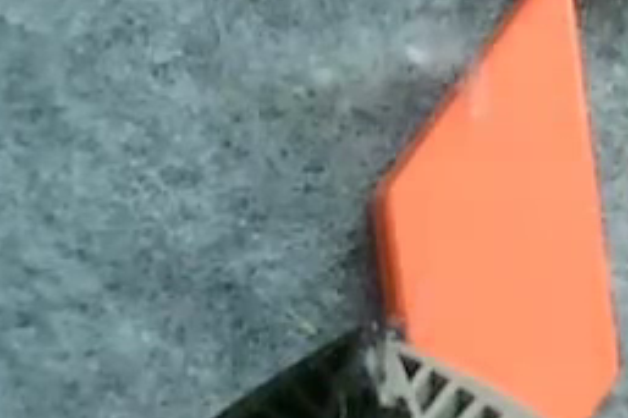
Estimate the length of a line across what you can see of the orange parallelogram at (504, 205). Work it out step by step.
Physical span: about 2.6 cm
Endpoints: (372, 222), (600, 194)
Span in pixels = sqrt((600 - 372)^2 + (222 - 194)^2) = 230 px
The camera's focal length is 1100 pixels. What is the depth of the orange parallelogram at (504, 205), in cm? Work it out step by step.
Distance from the camera = focal length * physical span / span in pixels = 1100 * 2.6 / 230 = 12.4 cm
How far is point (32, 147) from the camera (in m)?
0.12
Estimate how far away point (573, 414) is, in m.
0.12
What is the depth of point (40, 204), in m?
0.12
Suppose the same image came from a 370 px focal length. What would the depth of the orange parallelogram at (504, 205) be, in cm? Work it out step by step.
Distance from the camera = focal length * physical span / span in pixels = 370 * 2.6 / 230 = 4.2 cm
